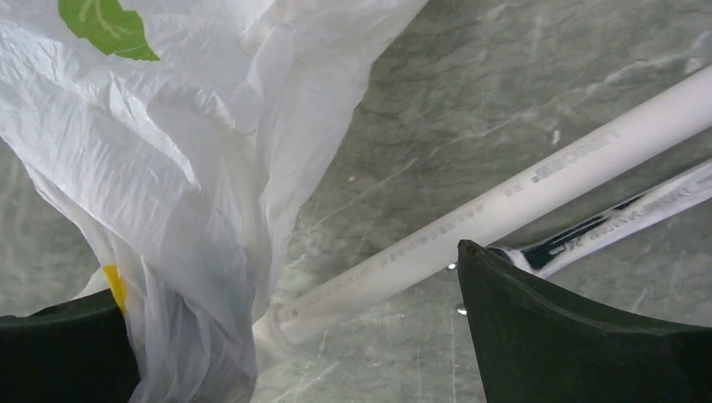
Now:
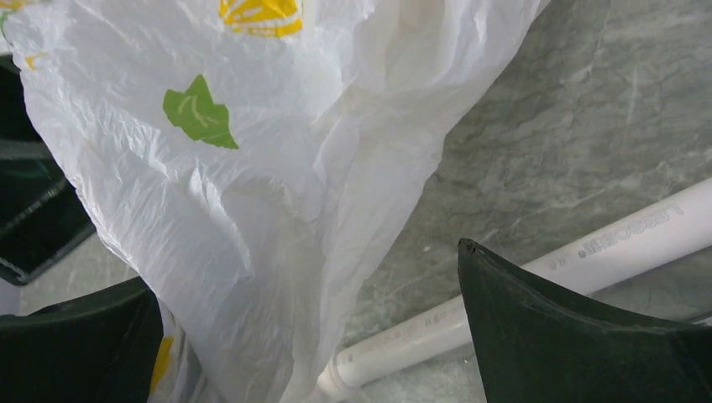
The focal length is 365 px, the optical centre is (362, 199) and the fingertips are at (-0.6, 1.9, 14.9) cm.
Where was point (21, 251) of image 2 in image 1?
out of view
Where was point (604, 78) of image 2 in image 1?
[515, 17]
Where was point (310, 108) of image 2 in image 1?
[238, 18]
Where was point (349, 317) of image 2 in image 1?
[287, 244]
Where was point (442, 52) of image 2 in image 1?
out of view
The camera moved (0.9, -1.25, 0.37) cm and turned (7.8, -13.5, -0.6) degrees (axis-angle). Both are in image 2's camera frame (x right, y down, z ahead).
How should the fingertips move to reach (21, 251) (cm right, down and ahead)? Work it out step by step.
In image 1: out of view, so can't triangulate
Depth by eye ≈ 16.2 cm
Right of the camera ≈ -15.3 cm
Down from the camera ≈ 2.3 cm
From the fingertips = (right, down, depth) − fingertips = (-15.3, 2.3, 16.2) − (-0.6, 1.9, 14.9) = (-14.7, 0.4, 1.3) cm
Between the fingers? no
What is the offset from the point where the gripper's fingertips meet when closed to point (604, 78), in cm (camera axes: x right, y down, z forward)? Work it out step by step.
In image 1: (515, 17)
Lens distortion: small
With the camera's turn undone = (515, 17) rotated by (-7.8, 13.5, 0.6) degrees = (618, 58)
Disparity in y = 58 − 78 = -20 px
Pixels from centre = 58 − 199 = -141 px
Depth = (focal length × move down − pixels from centre × move ahead) ÷ disparity = (365 × (-1.25) − (-141) × 0.37) ÷ (-20) = (-456.25 − (-52.17)) ÷ (-20) = -404.08 ÷ (-20) = 20.2 cm
Right of the camera ≈ 13.6 cm
Down from the camera ≈ -6.8 cm
From the fingertips = (right, down, depth) − fingertips = (13.6, -6.8, 20.2) − (-0.6, 1.9, 14.9) = (14.2, -8.7, 5.3) cm
Between the fingers? no
